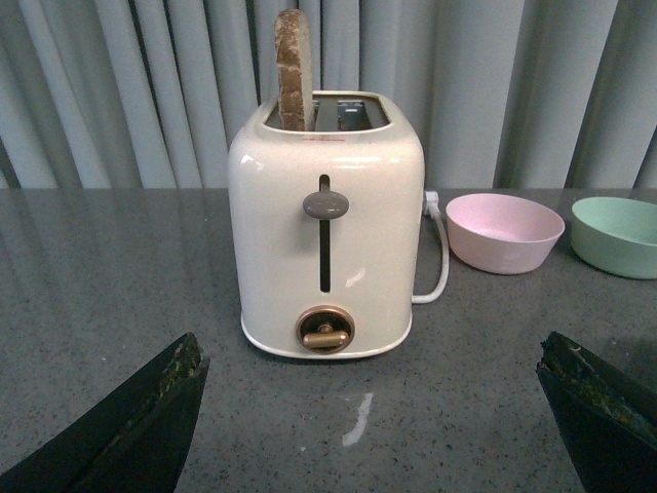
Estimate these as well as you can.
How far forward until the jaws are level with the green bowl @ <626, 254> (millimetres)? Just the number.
259
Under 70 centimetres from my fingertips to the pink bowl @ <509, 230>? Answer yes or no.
yes
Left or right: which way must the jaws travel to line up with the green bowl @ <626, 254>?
right
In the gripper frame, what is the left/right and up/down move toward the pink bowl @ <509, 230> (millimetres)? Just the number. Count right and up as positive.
(203, -146)
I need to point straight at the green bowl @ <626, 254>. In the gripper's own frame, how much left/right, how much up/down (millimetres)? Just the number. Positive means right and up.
(278, -127)
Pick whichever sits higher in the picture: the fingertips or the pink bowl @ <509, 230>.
the pink bowl @ <509, 230>
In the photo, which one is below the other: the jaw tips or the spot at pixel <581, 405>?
the spot at pixel <581, 405>
